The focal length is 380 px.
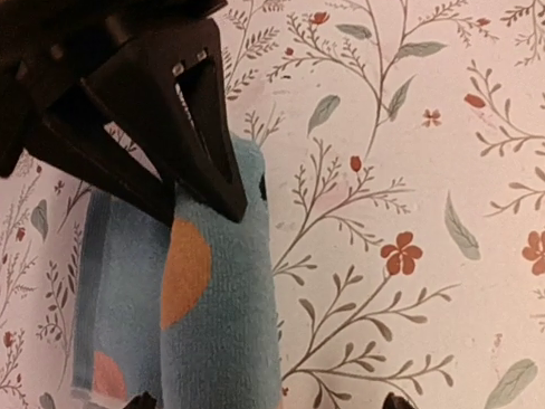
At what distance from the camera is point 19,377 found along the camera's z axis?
195 mm

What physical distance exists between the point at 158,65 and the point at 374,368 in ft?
0.446

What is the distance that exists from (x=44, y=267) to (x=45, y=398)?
0.085 m

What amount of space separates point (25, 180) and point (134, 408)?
0.831 feet

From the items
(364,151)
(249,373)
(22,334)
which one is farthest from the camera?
(22,334)

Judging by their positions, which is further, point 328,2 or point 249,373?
point 328,2

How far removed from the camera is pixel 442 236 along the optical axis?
0.151 m

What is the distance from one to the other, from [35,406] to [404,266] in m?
0.231

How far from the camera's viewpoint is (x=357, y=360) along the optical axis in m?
0.144

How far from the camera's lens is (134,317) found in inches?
6.53

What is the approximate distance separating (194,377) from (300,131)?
12.9cm

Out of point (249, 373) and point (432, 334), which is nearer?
point (249, 373)

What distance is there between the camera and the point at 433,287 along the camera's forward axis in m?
0.145

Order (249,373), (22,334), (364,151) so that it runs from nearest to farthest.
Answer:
1. (249,373)
2. (364,151)
3. (22,334)

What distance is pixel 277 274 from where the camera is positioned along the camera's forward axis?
0.169m

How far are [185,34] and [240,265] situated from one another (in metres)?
0.084

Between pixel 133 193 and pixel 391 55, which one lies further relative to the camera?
pixel 391 55

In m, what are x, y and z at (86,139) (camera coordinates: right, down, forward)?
(-0.060, -0.022, 0.113)

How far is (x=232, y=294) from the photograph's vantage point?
0.123 meters

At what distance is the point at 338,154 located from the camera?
18.0 cm

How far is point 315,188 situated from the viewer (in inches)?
7.02

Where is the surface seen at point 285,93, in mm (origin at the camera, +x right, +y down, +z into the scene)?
(7, -61, 204)

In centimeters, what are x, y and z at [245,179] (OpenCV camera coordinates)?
(-1.1, -1.0, 15.4)
